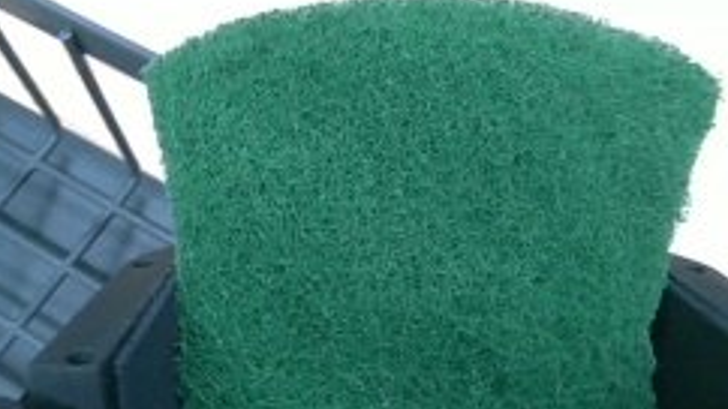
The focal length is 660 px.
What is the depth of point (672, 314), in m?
0.085
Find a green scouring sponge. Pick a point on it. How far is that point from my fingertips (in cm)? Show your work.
Where the fingertips would meet: pixel (408, 317), depth ≈ 11.2 cm
Green scouring sponge: pixel (431, 145), depth ≈ 8.2 cm
Ahead = object depth − fingertip depth = 8.2 − 11.2 = -3.0 cm
Right of the fingertips ≈ 0.1 cm
Down from the fingertips ≈ -2.4 cm
Distance = √(ahead² + right² + down²) = √((-3.0)² + 0.1² + (-2.4)²) = 3.8 cm
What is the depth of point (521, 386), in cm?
8.0
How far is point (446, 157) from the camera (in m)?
0.082
